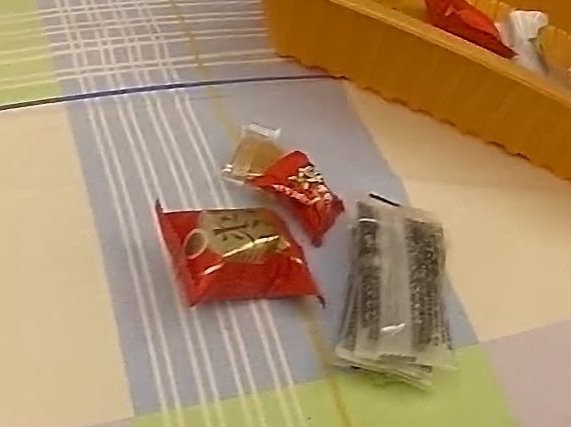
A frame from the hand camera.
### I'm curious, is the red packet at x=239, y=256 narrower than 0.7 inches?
No

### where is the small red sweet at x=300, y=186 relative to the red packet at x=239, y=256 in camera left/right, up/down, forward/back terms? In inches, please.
Right 1.1 inches; up 1.3 inches; forward 1.6 inches

